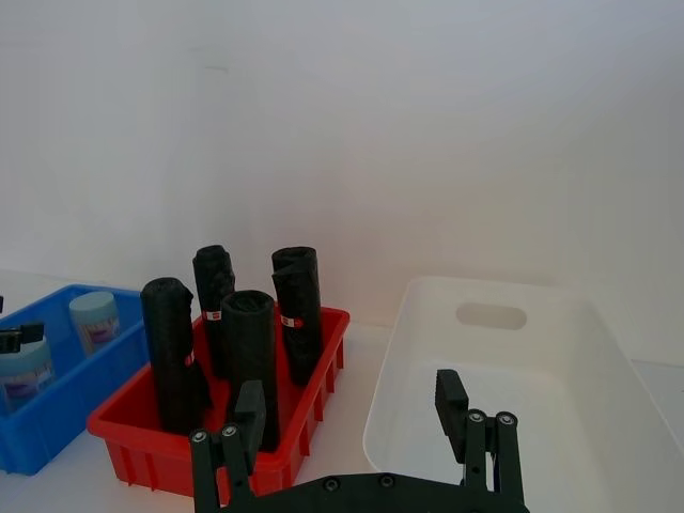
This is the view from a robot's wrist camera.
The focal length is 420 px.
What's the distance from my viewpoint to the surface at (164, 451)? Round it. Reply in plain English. It's about 0.33 m away.
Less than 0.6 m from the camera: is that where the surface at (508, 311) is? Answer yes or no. yes
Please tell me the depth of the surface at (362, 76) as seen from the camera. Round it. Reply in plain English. It's about 0.50 m away.
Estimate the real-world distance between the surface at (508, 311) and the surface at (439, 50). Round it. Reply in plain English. That's roughly 0.31 m.
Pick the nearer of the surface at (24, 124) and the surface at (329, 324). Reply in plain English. The surface at (329, 324) is closer.
